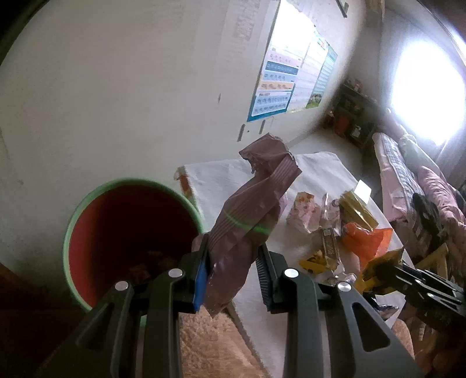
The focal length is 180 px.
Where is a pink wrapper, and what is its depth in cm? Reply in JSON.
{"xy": [248, 217], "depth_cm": 9.4}
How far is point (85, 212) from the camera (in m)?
0.230
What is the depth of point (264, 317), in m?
0.204
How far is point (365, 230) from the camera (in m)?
0.286
